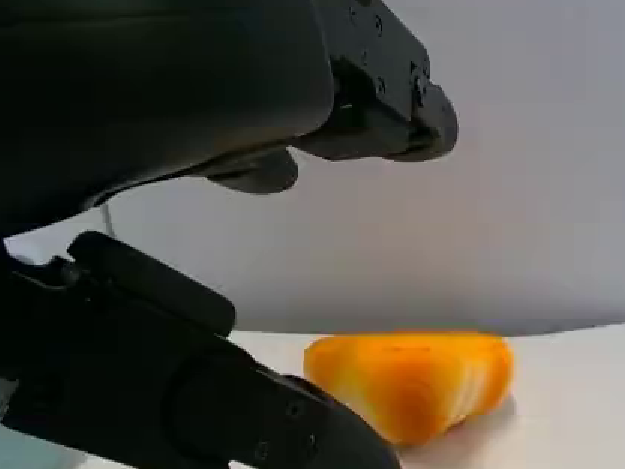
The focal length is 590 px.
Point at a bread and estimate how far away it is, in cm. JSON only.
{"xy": [412, 384], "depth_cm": 25.8}
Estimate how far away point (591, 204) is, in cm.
36.8
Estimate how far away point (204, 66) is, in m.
0.066
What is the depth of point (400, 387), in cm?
25.8
